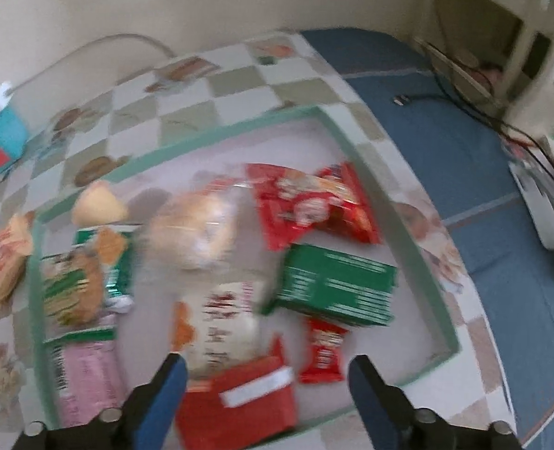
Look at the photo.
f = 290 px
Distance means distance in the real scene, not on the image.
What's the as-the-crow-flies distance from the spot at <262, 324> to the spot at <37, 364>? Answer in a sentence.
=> The distance from the spot at <262, 324> to the spot at <37, 364> is 18.3 centimetres.
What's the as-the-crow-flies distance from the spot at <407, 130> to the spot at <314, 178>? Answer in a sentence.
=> The distance from the spot at <407, 130> to the spot at <314, 178> is 16.5 centimetres.
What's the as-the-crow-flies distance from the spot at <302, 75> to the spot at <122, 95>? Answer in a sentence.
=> The distance from the spot at <302, 75> to the spot at <122, 95> is 24.5 centimetres.
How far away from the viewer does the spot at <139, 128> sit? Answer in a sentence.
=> The spot at <139, 128> has a depth from the camera of 29.5 centimetres.
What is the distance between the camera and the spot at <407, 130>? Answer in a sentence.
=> From the viewpoint of this photo, the spot at <407, 130> is 27.7 centimetres away.
